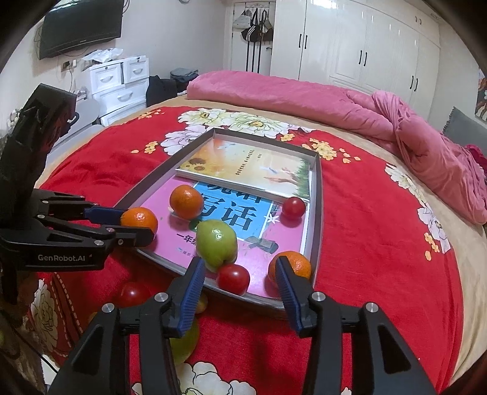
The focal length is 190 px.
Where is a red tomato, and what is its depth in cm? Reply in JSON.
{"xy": [232, 280], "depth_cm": 14.5}
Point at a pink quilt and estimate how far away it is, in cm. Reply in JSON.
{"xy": [304, 94], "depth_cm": 59.6}
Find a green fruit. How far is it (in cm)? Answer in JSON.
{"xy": [216, 242], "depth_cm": 15.7}
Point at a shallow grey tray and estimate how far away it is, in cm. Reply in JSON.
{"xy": [318, 194], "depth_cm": 24.4}
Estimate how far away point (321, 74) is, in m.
1.782
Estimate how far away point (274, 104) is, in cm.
60.8
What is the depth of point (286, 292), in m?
0.084
